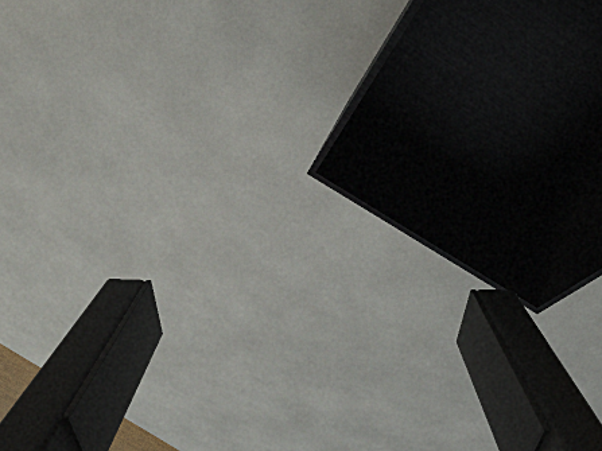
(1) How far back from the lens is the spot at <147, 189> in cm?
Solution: ~28.9 cm
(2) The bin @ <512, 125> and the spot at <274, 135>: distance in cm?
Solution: ~12.5 cm
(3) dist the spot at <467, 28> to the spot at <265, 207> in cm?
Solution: ~15.4 cm
